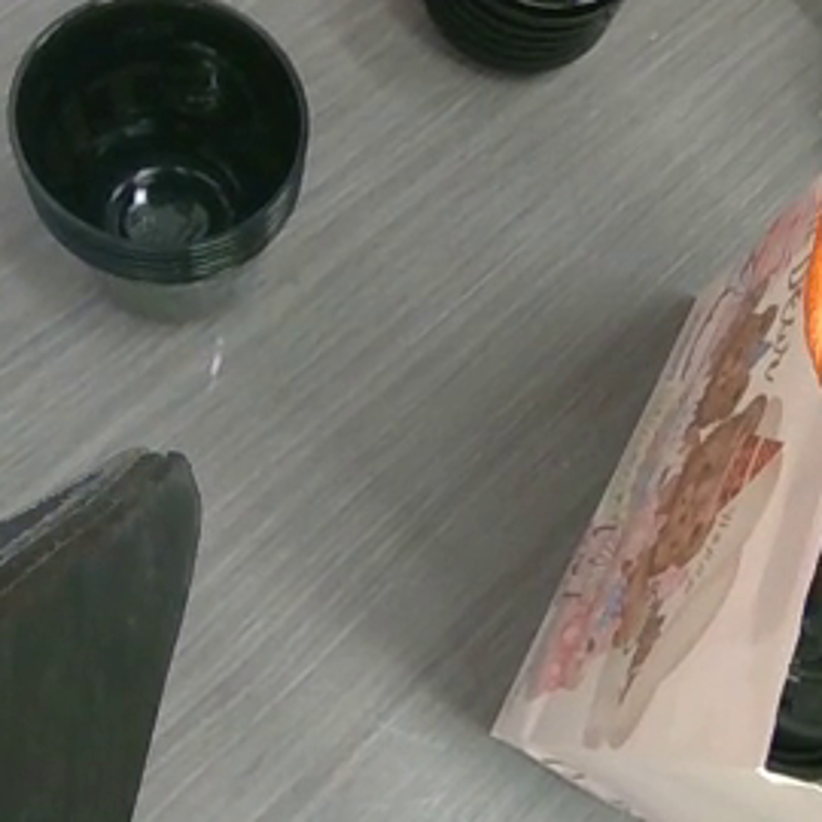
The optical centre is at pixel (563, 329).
What would the coordinates of the small round black disposable cup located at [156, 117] be in the camera's reference frame (x right, y down, z forward), in centimeters?
(-14.5, -7.5, 42.5)
